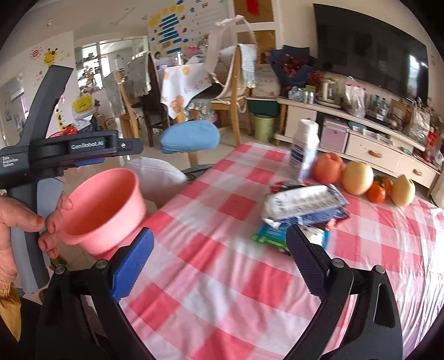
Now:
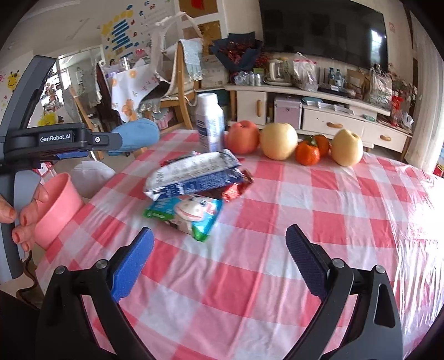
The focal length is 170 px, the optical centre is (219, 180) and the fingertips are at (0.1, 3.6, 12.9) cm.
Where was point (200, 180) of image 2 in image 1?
[316, 213]
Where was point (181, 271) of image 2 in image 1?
[297, 296]
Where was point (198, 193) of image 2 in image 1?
[312, 224]
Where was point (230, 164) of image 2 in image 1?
[341, 201]
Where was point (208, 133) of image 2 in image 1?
[304, 160]
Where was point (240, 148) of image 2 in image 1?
[328, 179]
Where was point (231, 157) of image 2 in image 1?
[339, 194]
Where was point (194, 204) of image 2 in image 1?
[310, 235]
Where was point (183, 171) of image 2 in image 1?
[301, 201]
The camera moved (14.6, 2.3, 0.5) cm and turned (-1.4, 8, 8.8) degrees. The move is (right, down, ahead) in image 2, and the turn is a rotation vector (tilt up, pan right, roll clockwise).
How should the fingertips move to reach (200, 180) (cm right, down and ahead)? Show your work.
Same point in image 1: (316, 213)
Lens distortion: too large to triangulate
Depth by eye ≈ 23.7 cm
Right of the camera = (x - centre x) * depth / focal length = (200 - 219) * 23.7 / 170 = -2.6 cm
Down from the camera = (y - centre y) * depth / focal length = (180 - 180) * 23.7 / 170 = 0.0 cm
From the fingertips = (right, down, depth) - fingertips = (-2.6, 0.0, 23.7) - (0.1, 3.6, 12.9) = (-2.7, -3.6, 10.8) cm
Would the fingertips close on that exact spot? no
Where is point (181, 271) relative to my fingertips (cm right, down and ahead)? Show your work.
Same point in image 1: (297, 296)
Lens distortion: too large to triangulate
Depth by eye ≈ 18.1 cm
Right of the camera ≈ -4.7 cm
Down from the camera ≈ 11.0 cm
From the fingertips = (right, down, depth) - fingertips = (-4.7, 11.0, 18.1) - (0.1, 3.6, 12.9) = (-4.8, 7.4, 5.2) cm
Would the fingertips close on that exact spot? no
